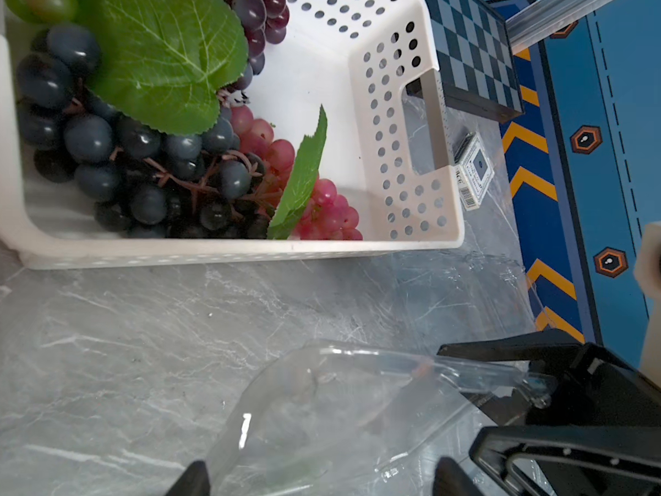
Question: how far is the hand from the white basket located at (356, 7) at the finger tips
In inches, please. Just the number.
Answer: 13.5

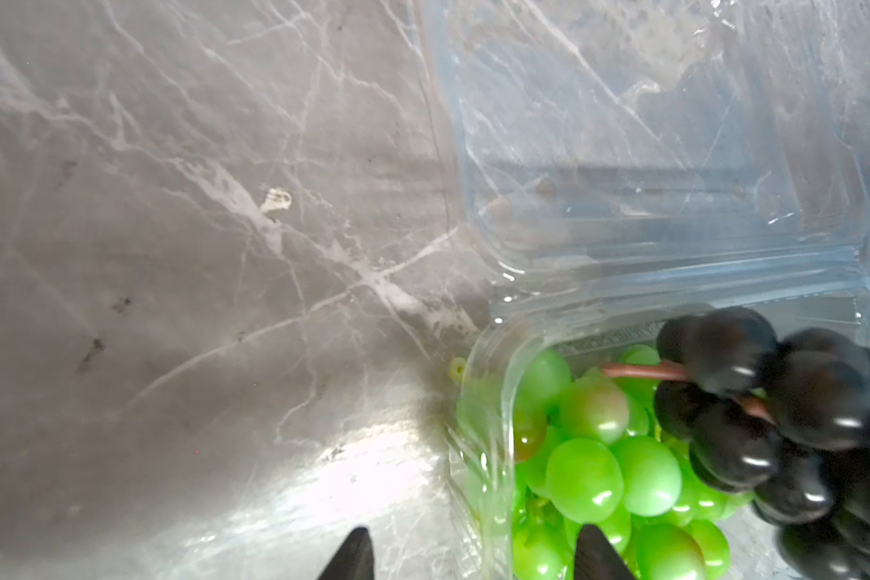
Question: how far is the hand from the lid located at (607, 15) at the finger tips
In inches, please. Just the number.
Answer: 6.8

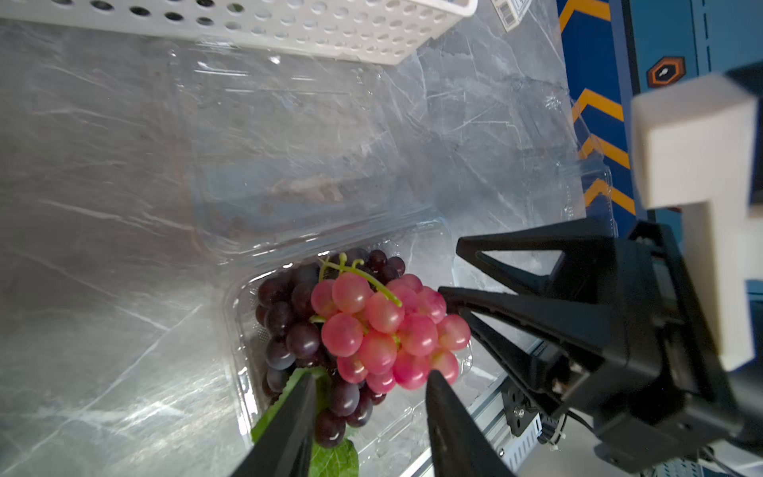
Question: how far is the hand from the container located at (319, 166) at the finger tips
In inches, please. Just the number.
Answer: 6.4

